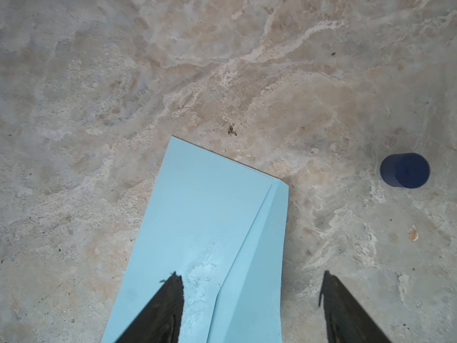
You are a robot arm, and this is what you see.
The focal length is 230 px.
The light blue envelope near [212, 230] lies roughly 12.2 centimetres from the fingertips.
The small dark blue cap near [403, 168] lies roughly 14.5 centimetres from the fingertips.
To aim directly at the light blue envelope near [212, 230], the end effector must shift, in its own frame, down.
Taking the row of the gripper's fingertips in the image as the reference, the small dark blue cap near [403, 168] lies above it.
